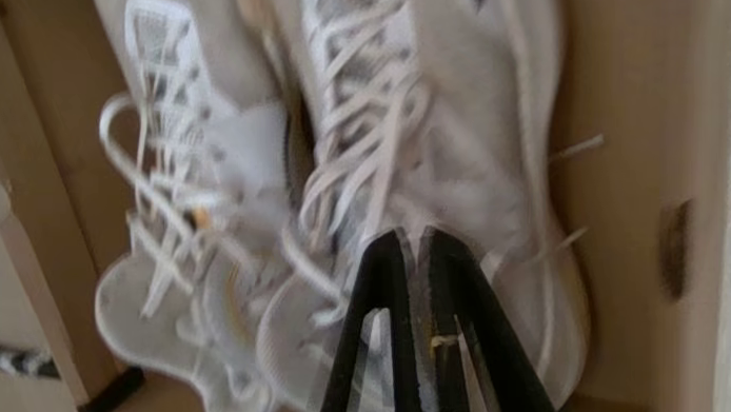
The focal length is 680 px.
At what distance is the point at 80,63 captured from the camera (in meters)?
0.39

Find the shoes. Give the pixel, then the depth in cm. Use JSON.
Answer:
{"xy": [357, 103], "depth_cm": 26.6}

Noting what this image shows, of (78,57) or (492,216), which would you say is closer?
(492,216)

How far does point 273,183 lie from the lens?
0.988ft

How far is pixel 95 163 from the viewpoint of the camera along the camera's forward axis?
1.301 ft

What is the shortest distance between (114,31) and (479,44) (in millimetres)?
194

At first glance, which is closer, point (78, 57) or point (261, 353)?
point (261, 353)

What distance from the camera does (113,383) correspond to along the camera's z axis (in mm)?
390

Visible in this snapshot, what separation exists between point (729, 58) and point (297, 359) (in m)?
0.20

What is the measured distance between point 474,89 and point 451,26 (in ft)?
0.08

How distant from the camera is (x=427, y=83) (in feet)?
0.83

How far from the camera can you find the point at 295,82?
0.31m

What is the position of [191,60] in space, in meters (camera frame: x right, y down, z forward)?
(-0.081, -0.066, 0.319)

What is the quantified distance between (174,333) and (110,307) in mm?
35

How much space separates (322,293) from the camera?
0.27 meters

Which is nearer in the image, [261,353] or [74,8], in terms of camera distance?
[261,353]

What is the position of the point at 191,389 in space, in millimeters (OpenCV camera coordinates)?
(-97, 102, 367)

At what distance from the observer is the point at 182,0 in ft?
1.06
